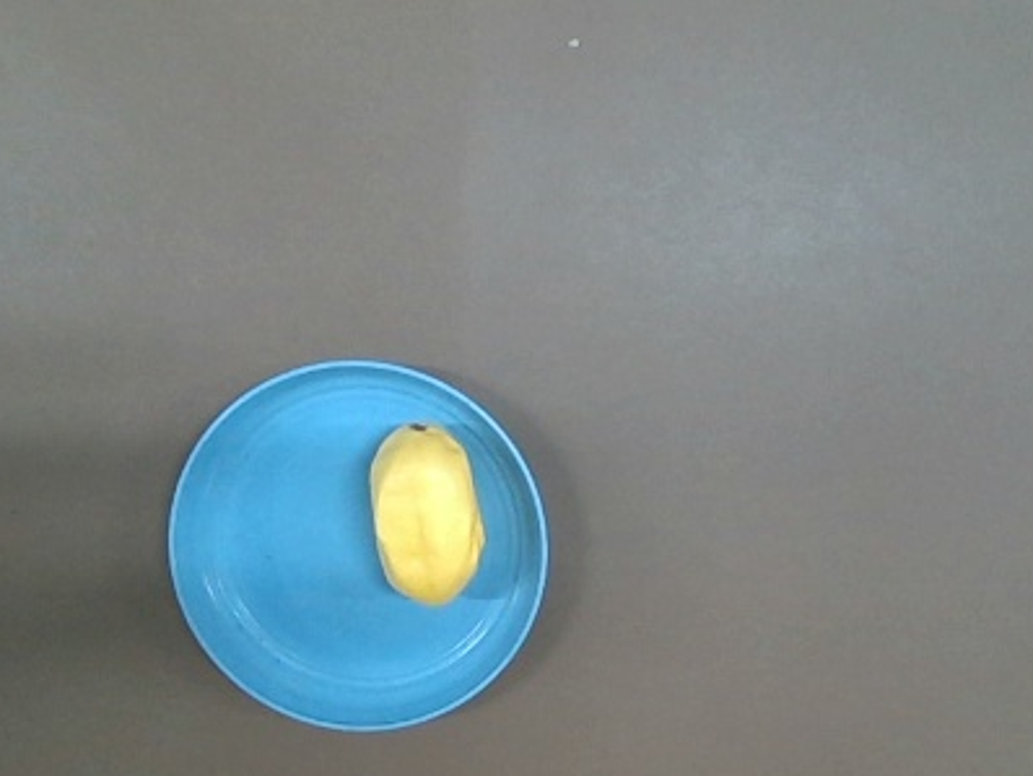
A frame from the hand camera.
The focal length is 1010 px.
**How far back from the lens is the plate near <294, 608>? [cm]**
54.8 centimeters

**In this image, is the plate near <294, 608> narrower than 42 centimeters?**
yes

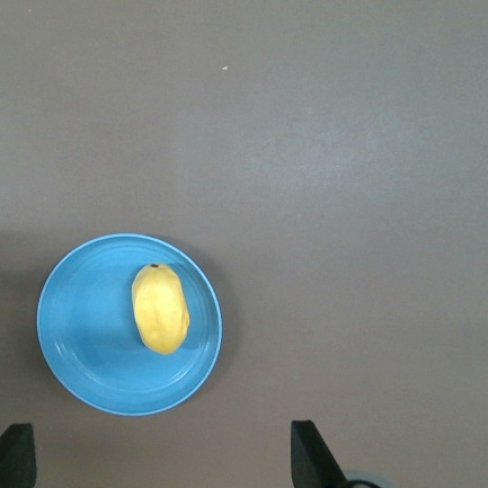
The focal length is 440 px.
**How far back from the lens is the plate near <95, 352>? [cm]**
48.8 centimeters

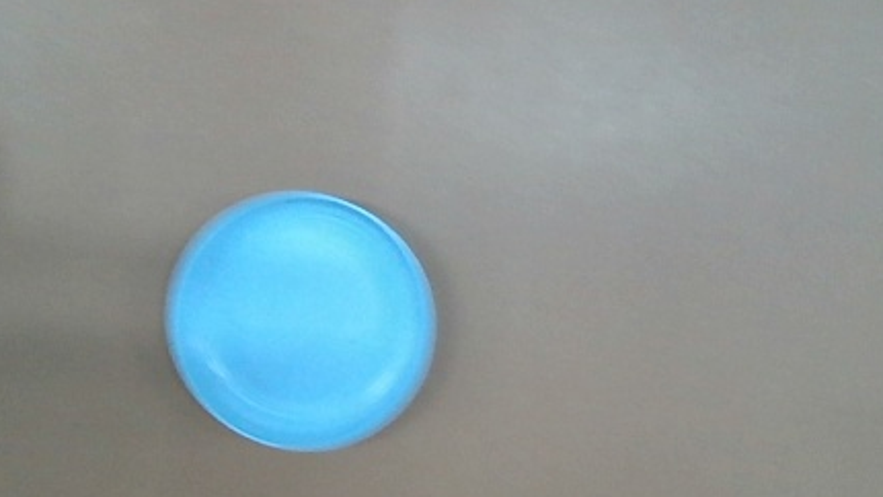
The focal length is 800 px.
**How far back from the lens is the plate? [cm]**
62.0 centimeters

